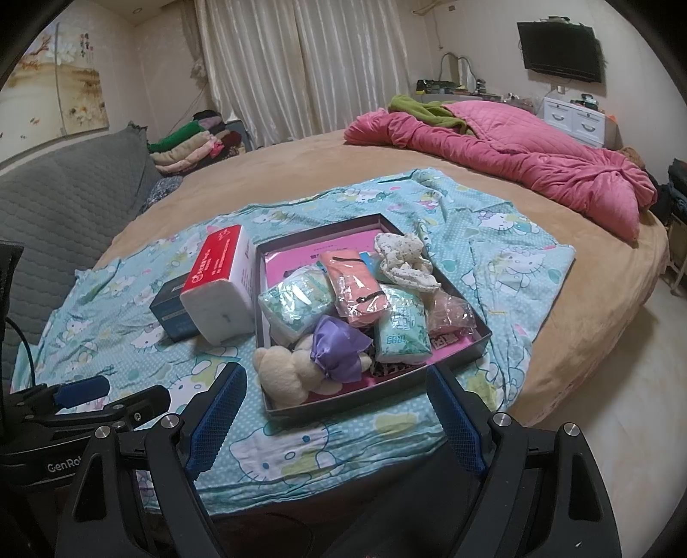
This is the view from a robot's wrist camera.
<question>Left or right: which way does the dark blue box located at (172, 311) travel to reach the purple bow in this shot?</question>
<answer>right</answer>
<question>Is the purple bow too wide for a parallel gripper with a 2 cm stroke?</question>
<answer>yes</answer>
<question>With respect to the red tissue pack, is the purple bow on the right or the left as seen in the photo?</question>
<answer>right</answer>
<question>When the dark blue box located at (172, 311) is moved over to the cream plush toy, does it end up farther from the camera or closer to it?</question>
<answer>closer</answer>
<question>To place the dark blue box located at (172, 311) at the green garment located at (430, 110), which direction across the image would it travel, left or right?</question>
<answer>right</answer>
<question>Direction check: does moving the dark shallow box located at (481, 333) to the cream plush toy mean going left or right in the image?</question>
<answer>left</answer>
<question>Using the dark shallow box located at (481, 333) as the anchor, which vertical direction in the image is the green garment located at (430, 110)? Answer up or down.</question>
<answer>up</answer>
